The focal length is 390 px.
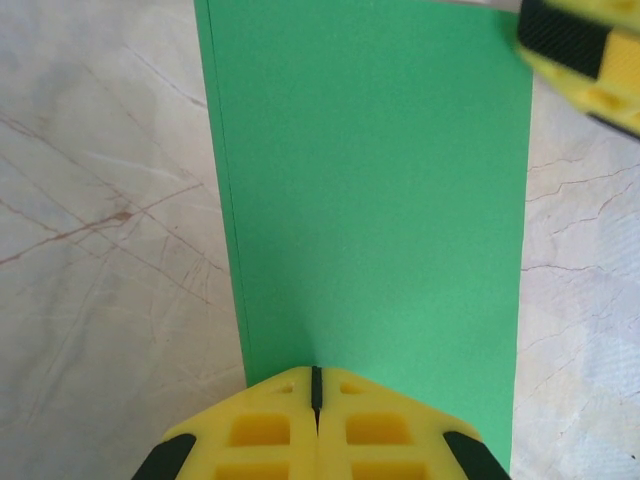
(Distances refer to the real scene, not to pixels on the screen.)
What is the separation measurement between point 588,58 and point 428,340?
0.082 meters

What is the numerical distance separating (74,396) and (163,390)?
0.049 ft

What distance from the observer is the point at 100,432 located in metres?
0.071

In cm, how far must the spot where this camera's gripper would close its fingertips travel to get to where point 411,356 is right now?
3.4

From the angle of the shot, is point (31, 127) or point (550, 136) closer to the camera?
point (31, 127)

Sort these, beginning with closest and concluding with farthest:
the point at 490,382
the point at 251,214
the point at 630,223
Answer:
the point at 251,214 → the point at 490,382 → the point at 630,223

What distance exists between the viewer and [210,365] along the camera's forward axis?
0.080m

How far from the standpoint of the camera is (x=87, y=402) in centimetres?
6.9

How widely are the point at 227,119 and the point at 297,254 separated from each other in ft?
0.102

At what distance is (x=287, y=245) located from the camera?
0.084m

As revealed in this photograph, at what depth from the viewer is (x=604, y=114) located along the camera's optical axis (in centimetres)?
10.5

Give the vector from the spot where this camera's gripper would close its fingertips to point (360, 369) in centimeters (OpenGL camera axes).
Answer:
(1.1, 0.1, -1.0)

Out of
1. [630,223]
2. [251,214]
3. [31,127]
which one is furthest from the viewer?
[630,223]

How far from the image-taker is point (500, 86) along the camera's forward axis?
0.356ft

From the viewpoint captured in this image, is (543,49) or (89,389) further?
(543,49)

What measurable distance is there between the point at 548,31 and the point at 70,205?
108 millimetres

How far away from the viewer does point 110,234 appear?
0.065 metres

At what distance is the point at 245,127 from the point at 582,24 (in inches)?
3.20

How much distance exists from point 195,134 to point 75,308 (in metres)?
0.036

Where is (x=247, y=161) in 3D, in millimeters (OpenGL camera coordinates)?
(-13, 15, -75)

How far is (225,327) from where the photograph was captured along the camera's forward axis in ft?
0.263

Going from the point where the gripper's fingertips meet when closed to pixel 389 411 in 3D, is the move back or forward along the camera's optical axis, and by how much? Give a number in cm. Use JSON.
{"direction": "back", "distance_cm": 2.4}

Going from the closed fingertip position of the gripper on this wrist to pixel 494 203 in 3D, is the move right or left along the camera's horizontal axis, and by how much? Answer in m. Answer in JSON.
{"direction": "right", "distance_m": 0.054}

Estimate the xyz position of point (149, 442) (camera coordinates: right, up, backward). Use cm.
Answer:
(-3.2, -4.0, -7.7)

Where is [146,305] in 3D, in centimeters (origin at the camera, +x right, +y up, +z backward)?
(-3.0, -1.2, -7.1)

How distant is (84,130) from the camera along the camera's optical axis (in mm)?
60

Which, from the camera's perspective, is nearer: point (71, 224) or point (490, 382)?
point (71, 224)
